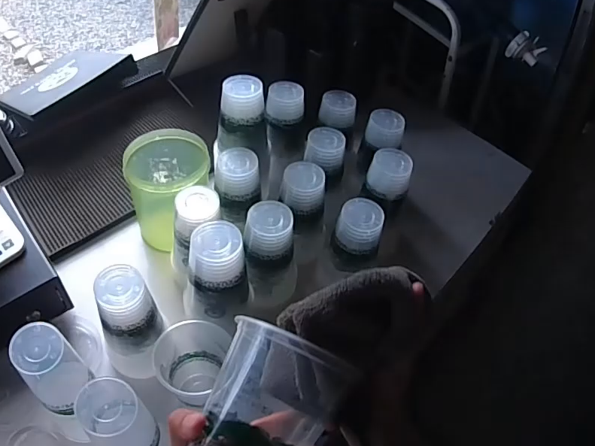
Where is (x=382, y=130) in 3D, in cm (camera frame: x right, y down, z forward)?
(13.3, -14.0, 70.0)

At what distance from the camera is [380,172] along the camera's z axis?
0.629m

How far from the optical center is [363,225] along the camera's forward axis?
595mm

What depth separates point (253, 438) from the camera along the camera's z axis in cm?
22.8

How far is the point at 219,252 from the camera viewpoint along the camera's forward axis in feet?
1.613

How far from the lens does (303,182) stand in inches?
24.64

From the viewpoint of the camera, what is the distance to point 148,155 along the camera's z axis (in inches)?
26.37

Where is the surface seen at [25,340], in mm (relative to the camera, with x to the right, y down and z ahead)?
(-251, 117, 374)

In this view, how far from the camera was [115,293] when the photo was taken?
45.6cm

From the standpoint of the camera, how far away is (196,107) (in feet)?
3.050

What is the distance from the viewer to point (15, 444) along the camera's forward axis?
1.466ft

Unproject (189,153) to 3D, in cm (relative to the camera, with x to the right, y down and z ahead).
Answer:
(-16.8, -10.9, 70.3)

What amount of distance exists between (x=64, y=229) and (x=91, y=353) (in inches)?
8.95
